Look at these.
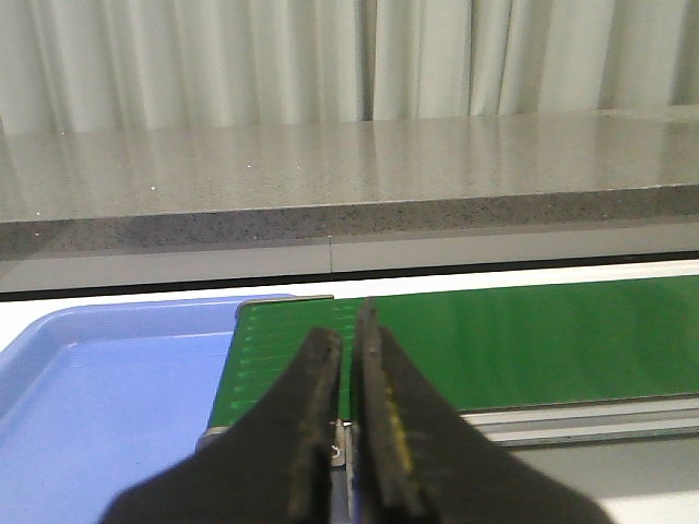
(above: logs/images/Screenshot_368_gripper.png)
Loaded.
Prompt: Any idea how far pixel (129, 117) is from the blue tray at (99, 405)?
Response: 33.9 inches

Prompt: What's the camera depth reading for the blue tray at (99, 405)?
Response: 17.0 inches

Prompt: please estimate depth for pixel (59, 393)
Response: 17.7 inches

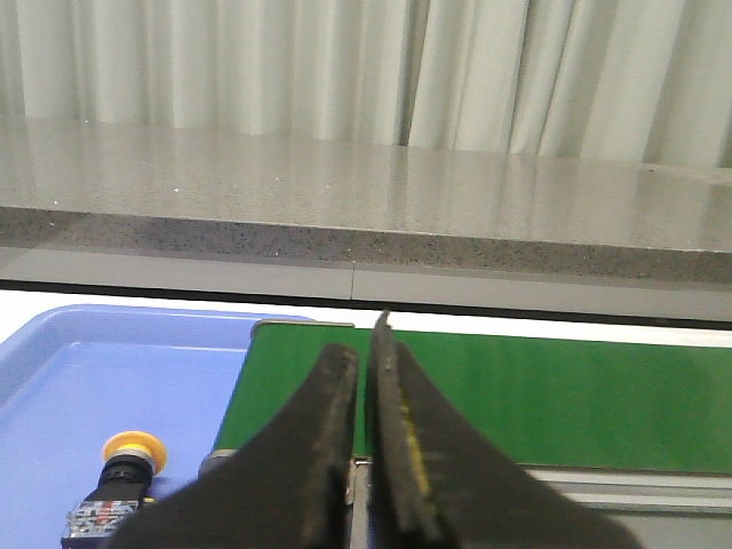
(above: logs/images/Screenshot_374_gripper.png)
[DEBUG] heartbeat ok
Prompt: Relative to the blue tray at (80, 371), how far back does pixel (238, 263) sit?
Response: 5.7 inches

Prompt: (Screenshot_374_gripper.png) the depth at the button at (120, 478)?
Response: 13.2 inches

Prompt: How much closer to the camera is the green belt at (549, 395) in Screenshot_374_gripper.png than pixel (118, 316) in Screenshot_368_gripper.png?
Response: 5.8 inches

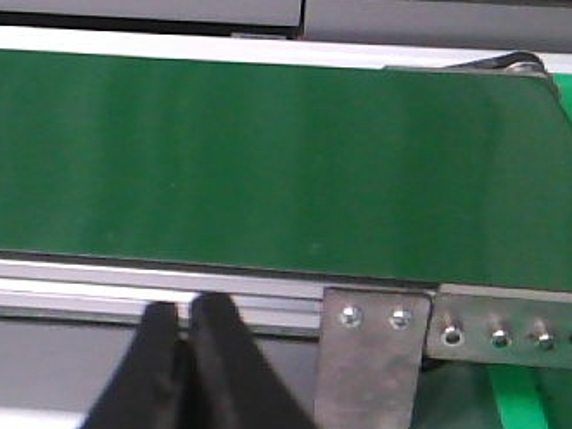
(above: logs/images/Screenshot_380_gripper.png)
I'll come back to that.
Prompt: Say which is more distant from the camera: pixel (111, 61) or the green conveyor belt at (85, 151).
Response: pixel (111, 61)

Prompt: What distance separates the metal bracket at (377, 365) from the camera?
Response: 11.8 inches

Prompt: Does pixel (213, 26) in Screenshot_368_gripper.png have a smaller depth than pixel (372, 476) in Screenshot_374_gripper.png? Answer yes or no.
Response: no

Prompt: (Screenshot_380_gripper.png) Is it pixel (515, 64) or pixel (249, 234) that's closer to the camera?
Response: pixel (249, 234)

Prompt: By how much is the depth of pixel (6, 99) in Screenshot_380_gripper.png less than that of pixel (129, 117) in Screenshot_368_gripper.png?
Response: 31.2 inches

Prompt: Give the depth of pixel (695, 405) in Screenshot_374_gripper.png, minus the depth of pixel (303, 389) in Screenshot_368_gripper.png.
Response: 11.3 inches

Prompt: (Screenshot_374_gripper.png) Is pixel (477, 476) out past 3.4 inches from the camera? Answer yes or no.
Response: no

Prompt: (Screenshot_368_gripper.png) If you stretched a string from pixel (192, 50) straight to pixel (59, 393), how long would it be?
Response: 32.3 inches

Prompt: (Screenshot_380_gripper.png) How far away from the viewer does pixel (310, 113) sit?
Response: 14.4 inches

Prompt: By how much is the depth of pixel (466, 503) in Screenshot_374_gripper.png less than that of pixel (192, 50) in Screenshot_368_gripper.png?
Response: 40.4 inches

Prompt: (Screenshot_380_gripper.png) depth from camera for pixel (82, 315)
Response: 11.5 inches

